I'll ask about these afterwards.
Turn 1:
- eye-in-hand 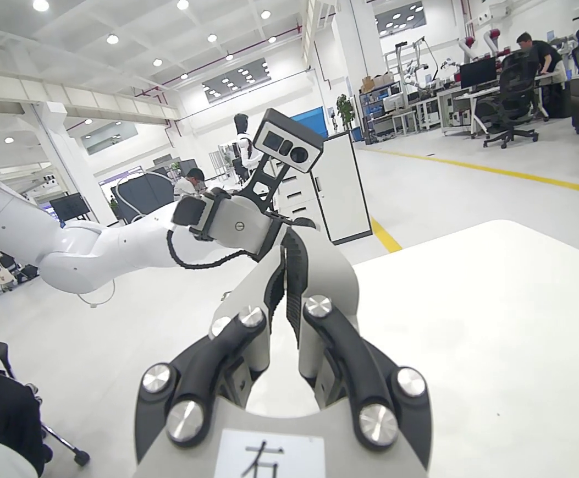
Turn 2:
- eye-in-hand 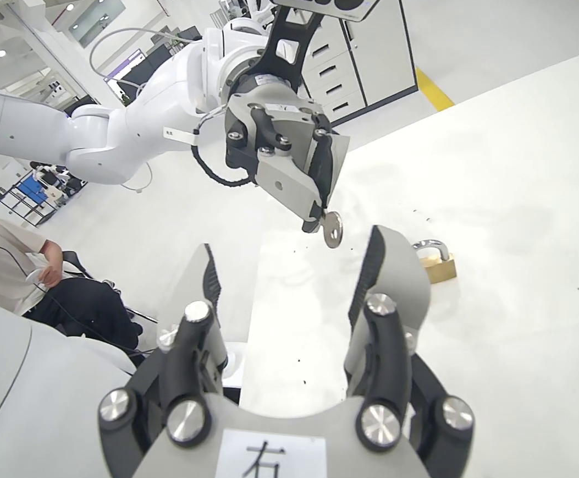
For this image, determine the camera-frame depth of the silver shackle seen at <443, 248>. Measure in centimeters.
26 cm

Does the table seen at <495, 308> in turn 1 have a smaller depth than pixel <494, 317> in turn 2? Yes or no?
no

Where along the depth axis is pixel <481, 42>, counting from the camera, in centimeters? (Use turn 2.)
213 cm

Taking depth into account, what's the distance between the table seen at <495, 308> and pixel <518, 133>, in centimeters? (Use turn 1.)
443 cm

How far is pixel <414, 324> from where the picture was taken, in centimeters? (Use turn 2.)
9 cm

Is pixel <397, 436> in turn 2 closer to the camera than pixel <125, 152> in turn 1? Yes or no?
yes

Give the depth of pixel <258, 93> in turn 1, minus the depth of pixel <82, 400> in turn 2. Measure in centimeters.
618 cm

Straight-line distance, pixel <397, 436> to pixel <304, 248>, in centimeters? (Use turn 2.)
36 cm

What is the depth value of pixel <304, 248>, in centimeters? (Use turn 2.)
41 cm

